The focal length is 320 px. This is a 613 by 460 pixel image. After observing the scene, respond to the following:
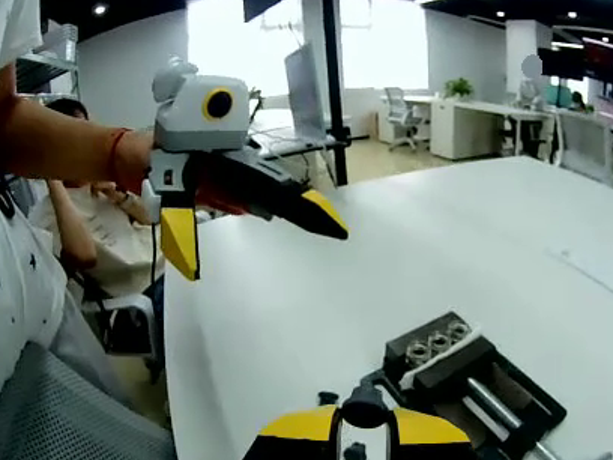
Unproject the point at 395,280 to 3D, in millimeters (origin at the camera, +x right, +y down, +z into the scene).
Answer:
(119, 67, 409)

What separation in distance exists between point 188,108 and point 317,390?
0.268 m

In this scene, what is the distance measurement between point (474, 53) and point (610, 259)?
5.766 meters

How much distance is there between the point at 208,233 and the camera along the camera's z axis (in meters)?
0.625

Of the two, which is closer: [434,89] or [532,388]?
[532,388]

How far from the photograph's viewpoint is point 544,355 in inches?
9.70

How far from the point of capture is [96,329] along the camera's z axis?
809 millimetres

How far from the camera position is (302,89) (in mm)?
820

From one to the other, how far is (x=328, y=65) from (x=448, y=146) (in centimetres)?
309.0

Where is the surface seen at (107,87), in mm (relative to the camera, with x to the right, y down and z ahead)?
(-2671, -1884, 3293)

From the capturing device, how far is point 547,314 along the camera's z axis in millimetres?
296

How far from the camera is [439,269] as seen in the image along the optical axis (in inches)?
16.42

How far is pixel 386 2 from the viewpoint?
391.0cm

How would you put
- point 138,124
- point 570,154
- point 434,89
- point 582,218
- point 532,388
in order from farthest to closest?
point 434,89, point 138,124, point 570,154, point 582,218, point 532,388

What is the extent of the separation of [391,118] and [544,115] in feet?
6.518

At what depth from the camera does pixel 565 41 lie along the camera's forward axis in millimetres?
3492

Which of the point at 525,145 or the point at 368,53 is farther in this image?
the point at 368,53

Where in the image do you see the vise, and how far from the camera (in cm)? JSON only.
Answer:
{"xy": [474, 385], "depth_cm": 20.7}
